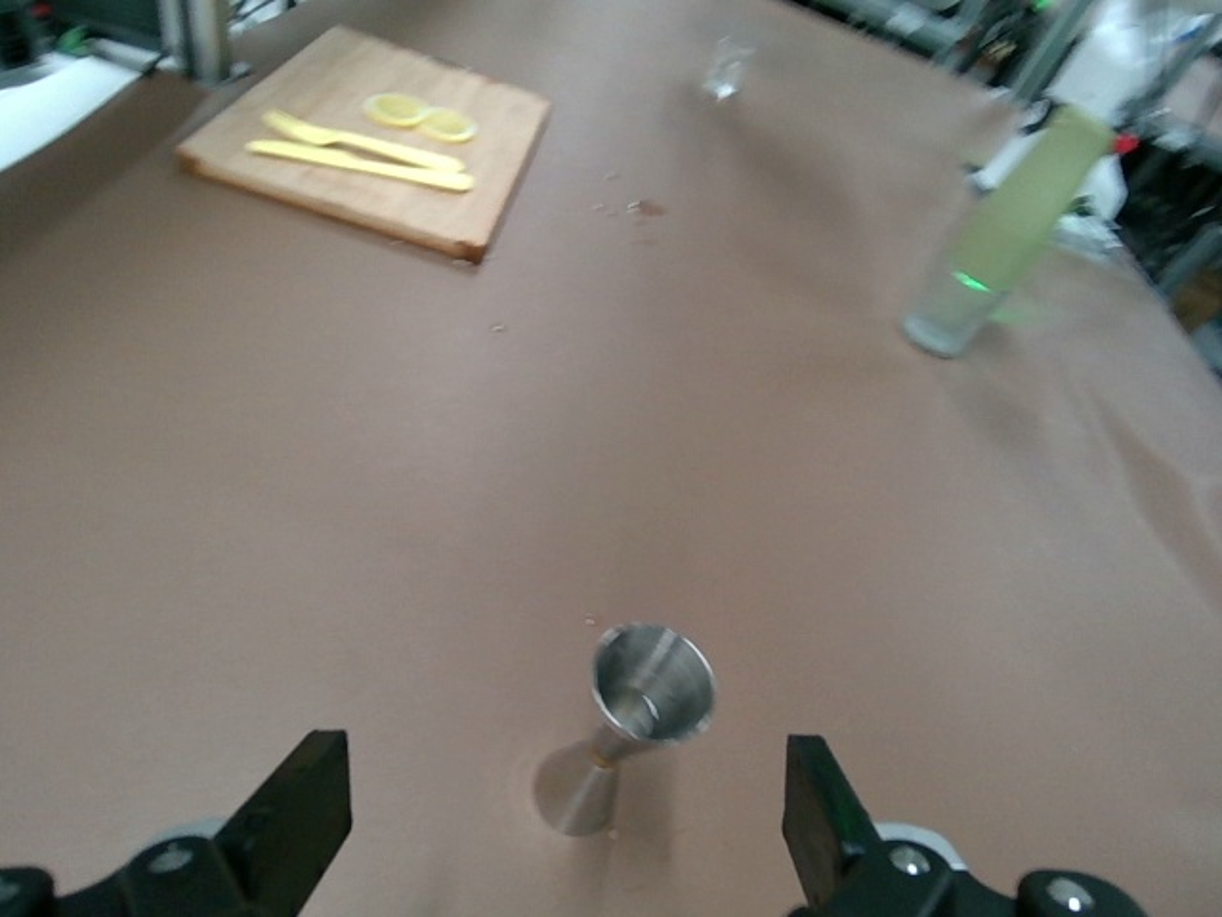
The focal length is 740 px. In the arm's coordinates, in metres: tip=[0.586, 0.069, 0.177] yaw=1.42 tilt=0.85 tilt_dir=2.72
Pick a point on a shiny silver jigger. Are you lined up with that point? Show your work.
Shiny silver jigger: pixel (579, 774)
Going straight down, the gripper lands at: (464, 914)
Gap right in the picture ≈ 0.048 m
Gap up in the picture ≈ 0.062 m
Picture right, in the arm's axes = (cos(yaw), sin(yaw)) = (cos(1.42), sin(1.42)) = (0.150, 0.989)
Picture up, in the arm's axes = (-sin(yaw), cos(yaw)) = (-0.989, 0.150)
Move = gap right × picture right + gap up × picture up = 0.048 × (0.150, 0.989) + 0.062 × (-0.989, 0.150) = (-0.054, 0.057) m
New position = tip + move = (0.586, 0.069) + (-0.054, 0.057) = (0.532, 0.126) m
Length of the move = √((-0.054)² + 0.057²) = 0.079 m
Lined up (within 0.02 m)? 0.079 ≥ 0.02, so no
